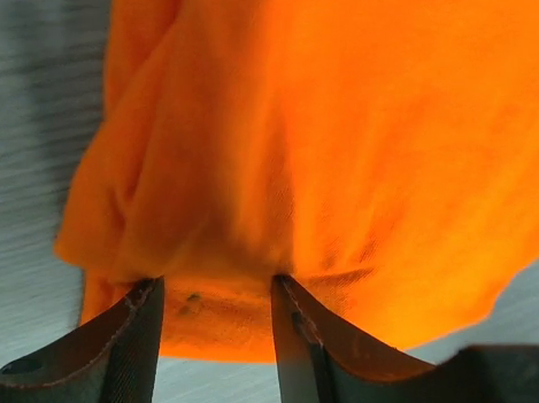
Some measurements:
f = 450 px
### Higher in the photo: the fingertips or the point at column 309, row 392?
the fingertips

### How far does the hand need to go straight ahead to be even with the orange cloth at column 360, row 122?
approximately 2.9 centimeters

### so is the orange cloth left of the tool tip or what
no

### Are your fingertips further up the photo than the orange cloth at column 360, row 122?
no

